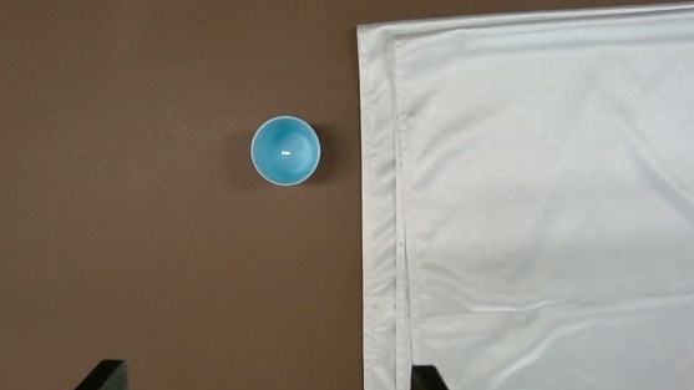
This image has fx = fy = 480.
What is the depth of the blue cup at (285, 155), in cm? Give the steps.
Actual size ≈ 8.4 cm
Edge pixels: (285, 116), (285, 185)
Size in the image = 185 - 116 = 69 px
Distance from the camera = focal length × actual size / size in the image = 480 × 8.4 / 69 = 58.4 cm
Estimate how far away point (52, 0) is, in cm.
62.5
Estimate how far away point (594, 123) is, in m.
0.585
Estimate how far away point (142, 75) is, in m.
0.623
